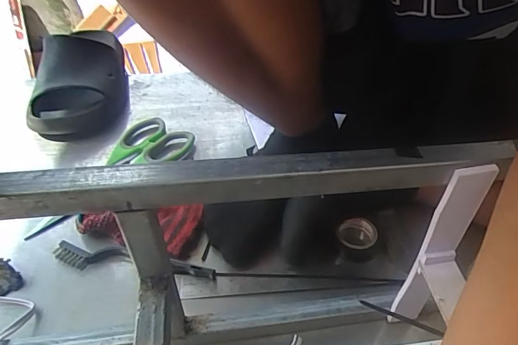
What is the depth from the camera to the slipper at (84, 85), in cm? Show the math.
Edges: (76, 31), (76, 140)
Physical size across the line of sight ≈ 16.7 cm
Apparent size = 140 - 31 = 109 px
Focal length ≈ 410 px
Distance = focal length · physical size / apparent size = 410 · 16.7 / 109 = 62.8 cm
